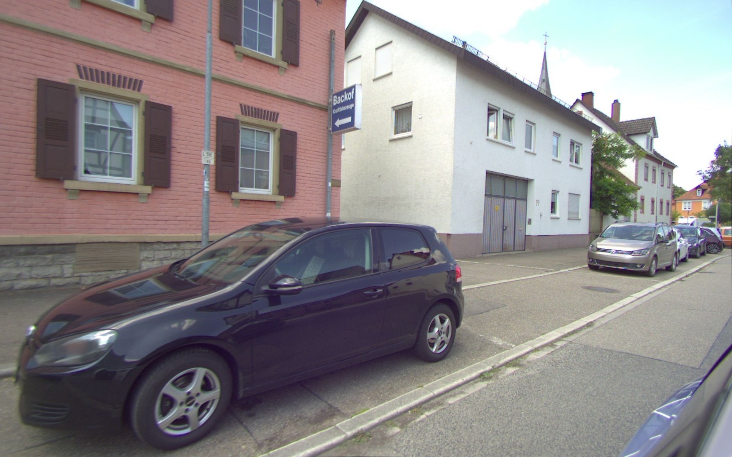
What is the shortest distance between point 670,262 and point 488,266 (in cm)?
634

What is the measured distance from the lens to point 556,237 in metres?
19.9

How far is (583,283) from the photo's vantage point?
30.8ft

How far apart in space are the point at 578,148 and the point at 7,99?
24.3 metres

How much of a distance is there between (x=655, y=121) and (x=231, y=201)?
38050 mm

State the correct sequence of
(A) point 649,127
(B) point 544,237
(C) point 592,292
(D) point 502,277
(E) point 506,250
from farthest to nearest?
(A) point 649,127
(B) point 544,237
(E) point 506,250
(D) point 502,277
(C) point 592,292

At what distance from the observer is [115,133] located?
696cm

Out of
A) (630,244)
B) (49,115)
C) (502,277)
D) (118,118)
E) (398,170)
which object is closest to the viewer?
(49,115)

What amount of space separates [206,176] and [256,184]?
1.39 metres

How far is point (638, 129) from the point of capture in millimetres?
32281

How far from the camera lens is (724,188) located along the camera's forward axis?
3041 centimetres

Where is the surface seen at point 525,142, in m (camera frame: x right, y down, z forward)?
(7.46, -3.57, 17.17)

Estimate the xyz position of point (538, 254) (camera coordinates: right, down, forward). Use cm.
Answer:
(762, 124, 1630)

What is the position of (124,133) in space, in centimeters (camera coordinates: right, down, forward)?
(-442, -163, 707)

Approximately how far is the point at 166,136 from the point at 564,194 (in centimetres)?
1960

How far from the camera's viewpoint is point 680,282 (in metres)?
10.4

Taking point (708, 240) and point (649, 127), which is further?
point (649, 127)

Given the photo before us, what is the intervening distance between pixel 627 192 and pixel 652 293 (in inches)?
758

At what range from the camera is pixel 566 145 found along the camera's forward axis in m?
20.4

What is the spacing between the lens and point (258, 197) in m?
8.62

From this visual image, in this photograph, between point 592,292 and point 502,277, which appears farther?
point 502,277

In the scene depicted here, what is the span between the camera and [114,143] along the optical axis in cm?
699
